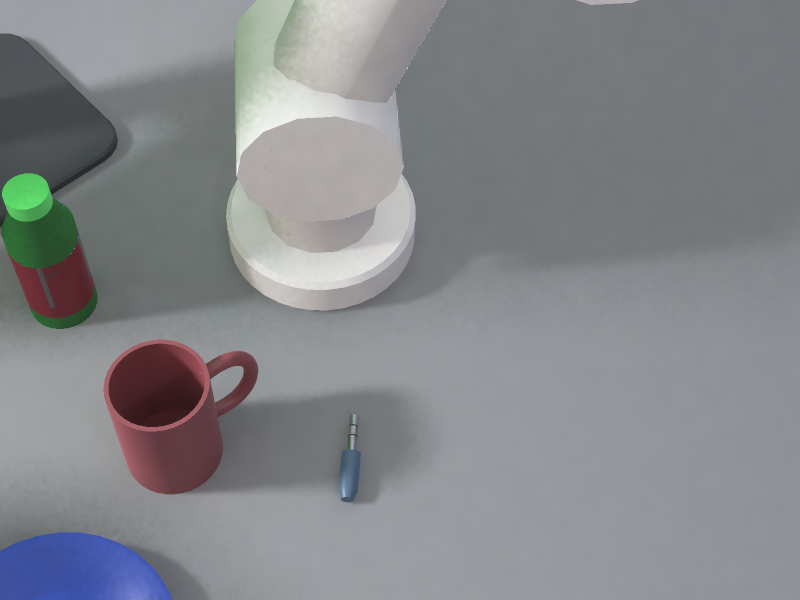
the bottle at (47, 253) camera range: 87.3 centimeters
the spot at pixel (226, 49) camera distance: 110.3 centimeters
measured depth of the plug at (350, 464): 87.9 centimeters
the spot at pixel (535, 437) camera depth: 90.8 centimeters
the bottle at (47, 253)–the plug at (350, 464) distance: 24.7 centimeters
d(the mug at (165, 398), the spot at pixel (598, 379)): 30.5 centimeters
